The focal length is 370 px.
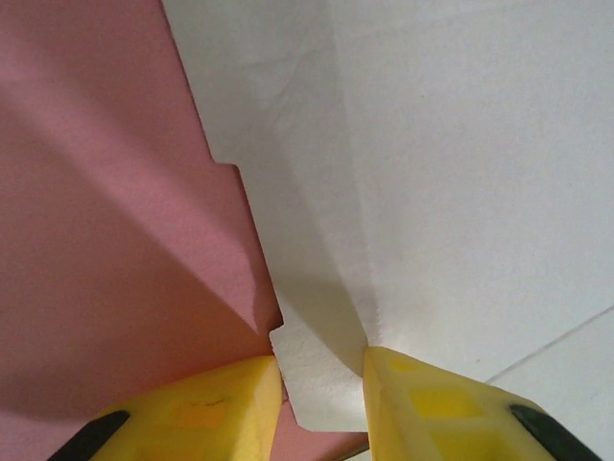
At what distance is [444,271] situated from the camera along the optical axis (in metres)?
0.093

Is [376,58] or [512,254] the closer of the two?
[376,58]

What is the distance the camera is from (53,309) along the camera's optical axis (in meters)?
0.070

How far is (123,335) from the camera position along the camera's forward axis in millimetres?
76

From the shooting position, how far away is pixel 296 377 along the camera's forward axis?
8.7cm

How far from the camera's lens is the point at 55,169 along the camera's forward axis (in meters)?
0.064

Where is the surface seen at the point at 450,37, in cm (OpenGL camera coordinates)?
(3.0, 4.1, -8.0)

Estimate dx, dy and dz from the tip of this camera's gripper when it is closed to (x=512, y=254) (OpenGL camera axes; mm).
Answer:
(53, 28, -7)

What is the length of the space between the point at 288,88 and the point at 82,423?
8.0 cm

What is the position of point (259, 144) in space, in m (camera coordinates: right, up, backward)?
(-0.010, 0.016, -0.070)

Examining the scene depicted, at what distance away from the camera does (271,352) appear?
86 millimetres

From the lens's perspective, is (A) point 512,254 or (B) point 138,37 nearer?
(B) point 138,37

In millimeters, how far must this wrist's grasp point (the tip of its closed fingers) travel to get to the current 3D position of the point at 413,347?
25

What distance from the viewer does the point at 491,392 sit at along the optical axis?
6.8cm

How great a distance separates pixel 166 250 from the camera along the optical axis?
0.239ft

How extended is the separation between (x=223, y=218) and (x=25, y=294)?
0.038m

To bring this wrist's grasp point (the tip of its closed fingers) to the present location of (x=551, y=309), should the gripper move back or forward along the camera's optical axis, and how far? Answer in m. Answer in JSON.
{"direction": "forward", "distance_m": 0.020}

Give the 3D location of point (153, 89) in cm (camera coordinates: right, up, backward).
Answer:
(-2.6, 2.4, -6.2)

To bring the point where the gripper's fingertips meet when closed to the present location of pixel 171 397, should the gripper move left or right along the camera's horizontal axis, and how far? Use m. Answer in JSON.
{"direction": "left", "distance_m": 0.028}

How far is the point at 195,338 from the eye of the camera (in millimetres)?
82

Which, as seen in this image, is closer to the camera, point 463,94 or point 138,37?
point 138,37

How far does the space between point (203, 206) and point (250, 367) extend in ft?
0.120

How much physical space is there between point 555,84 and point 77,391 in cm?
13.2

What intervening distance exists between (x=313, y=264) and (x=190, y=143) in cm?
3.4

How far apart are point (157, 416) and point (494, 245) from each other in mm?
87
